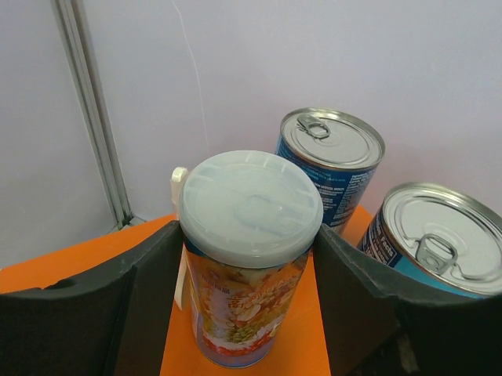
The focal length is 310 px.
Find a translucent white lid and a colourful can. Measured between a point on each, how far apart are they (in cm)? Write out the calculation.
Translucent white lid: at (249, 207), depth: about 13.2 cm
Colourful can: at (339, 149), depth: about 23.6 cm
Gap across the image: about 7.9 cm
Depth gap = 23.6 - 13.2 = 10.4 cm
Straight-line distance = sqrt(gap across the image^2 + depth gap^2) = sqrt(7.9^2 + 10.4^2) = 13.1 cm
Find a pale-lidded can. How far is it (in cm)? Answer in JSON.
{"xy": [434, 234], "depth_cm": 18.3}
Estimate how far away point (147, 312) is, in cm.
9.9
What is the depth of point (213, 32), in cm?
36.9
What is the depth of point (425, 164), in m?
0.359
